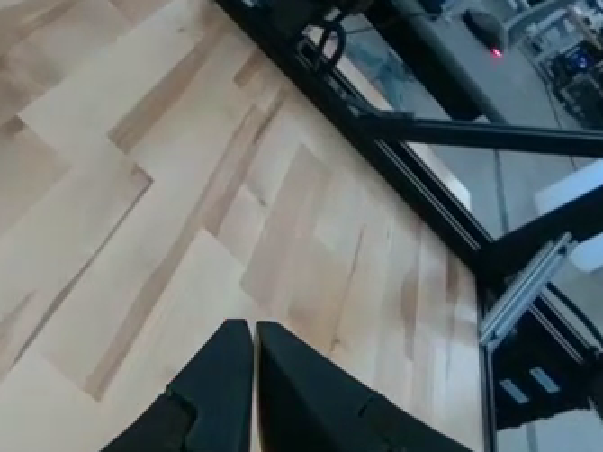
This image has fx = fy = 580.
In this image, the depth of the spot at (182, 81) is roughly 46.5 cm.
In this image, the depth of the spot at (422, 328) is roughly 54.9 cm.
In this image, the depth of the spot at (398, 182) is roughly 66.3 cm.
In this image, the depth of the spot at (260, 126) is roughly 52.0 cm.
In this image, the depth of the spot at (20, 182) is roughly 29.3 cm.
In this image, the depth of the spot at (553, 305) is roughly 78.7 cm.
